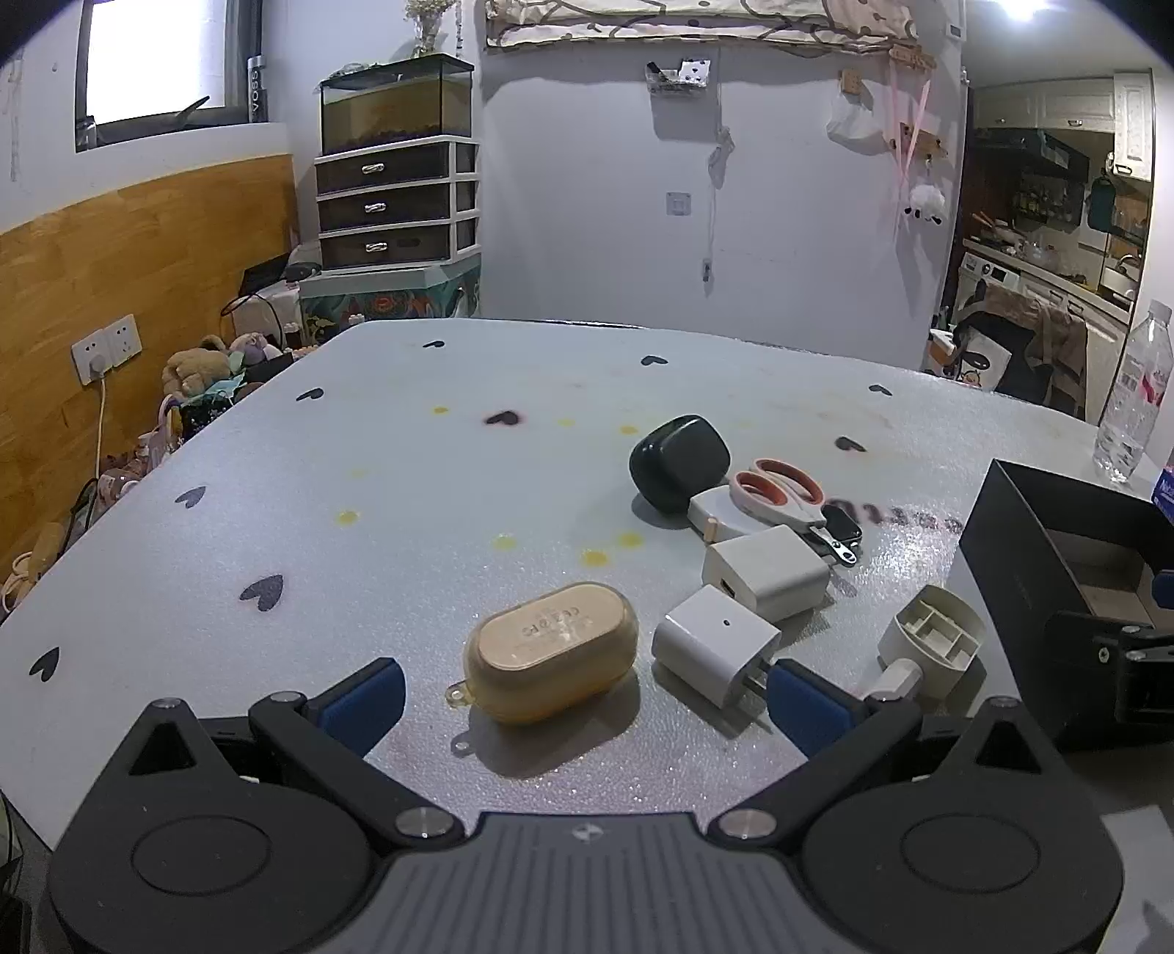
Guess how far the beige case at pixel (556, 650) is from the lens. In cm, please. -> Approximately 20 centimetres.
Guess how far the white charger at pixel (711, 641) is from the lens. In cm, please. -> Approximately 22 centimetres.
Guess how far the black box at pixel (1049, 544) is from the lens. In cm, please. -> Approximately 21 centimetres.
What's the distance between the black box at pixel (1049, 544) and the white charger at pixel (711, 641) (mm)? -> Approximately 190 millimetres.
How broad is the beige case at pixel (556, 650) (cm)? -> Approximately 4 centimetres.
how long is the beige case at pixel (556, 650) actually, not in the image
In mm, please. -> Approximately 73 millimetres.
